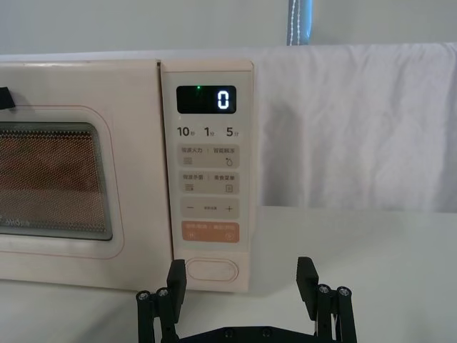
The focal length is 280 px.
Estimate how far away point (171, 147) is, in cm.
26.3
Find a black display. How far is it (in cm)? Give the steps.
Pixel: (206, 98)
Opposite edges: (176, 99), (235, 99)
Apparent size = 235 - 176 = 59 px
Real size: about 5.2 cm
Depth = focal length * real size / apparent size = 280 * 5.2 / 59 = 24.7 cm
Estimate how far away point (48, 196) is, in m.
0.297
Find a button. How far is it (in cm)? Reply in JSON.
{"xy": [211, 270], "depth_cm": 30.3}
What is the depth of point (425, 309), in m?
0.305
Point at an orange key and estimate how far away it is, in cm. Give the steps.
Pixel: (211, 232)
Opposite edges: (182, 230), (239, 233)
Apparent size = sqrt((239 - 182)^2 + (233 - 230)^2) = 57 px
Real size: about 5.9 cm
Depth = focal length * real size / apparent size = 280 * 5.9 / 57 = 29.0 cm
